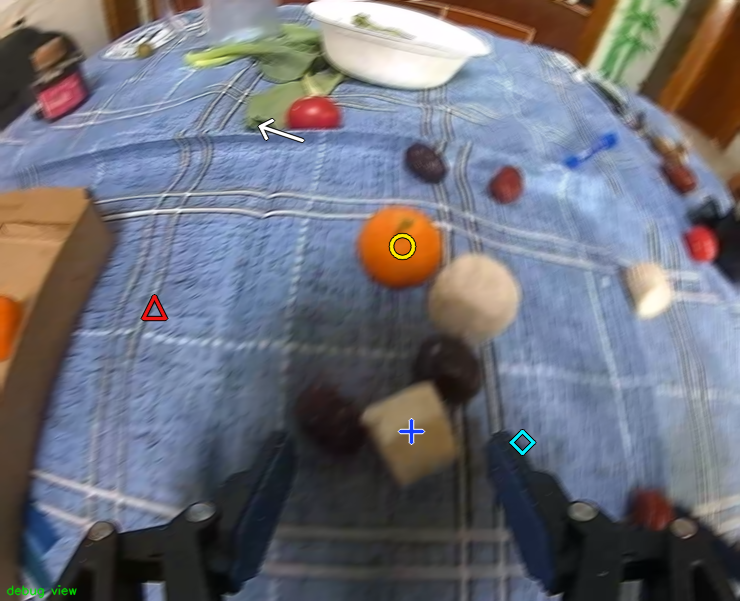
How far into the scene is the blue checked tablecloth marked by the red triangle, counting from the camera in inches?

Its depth is about 5.8 inches.

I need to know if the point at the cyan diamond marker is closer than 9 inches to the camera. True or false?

True

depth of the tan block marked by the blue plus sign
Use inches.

Close to 4.1 inches.

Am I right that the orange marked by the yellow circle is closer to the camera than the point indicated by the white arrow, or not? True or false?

True

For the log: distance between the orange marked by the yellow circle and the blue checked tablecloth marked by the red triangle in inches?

Best guess: 4.4 inches.

